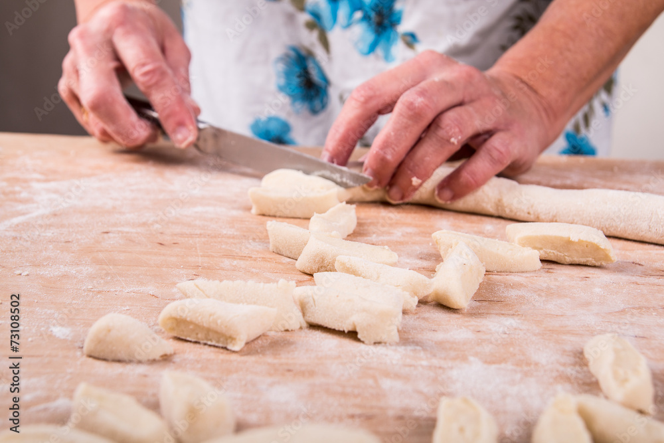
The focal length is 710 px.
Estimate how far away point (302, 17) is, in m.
0.571
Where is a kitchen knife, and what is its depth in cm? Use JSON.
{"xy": [256, 151], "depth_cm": 49.0}
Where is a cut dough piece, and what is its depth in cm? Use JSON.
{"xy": [253, 297], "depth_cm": 31.2}
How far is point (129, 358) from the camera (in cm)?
28.4
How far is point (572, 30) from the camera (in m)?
0.491
